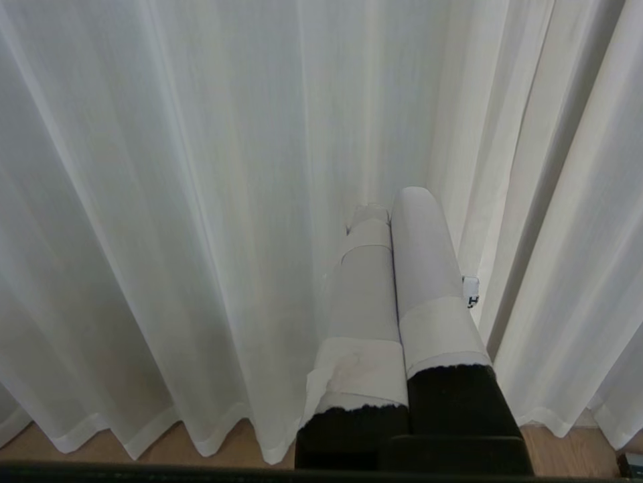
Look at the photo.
The photo places pixel 218,230 at a depth of 65 cm.
Between pixel 208,162 and the curtains at 159,202, the distance is 15 cm.
Measured from the camera, the curtains at 159,202 are 68 cm away.
Pixel 208,162 appears at a camera distance of 59 cm.
The distance from the camera to pixel 530,159 comes out to 57 cm.
Of pixel 98,81 and pixel 220,294, the one with the larger depth is pixel 220,294.
The distance from pixel 530,159 to pixel 218,230 is 45 cm.
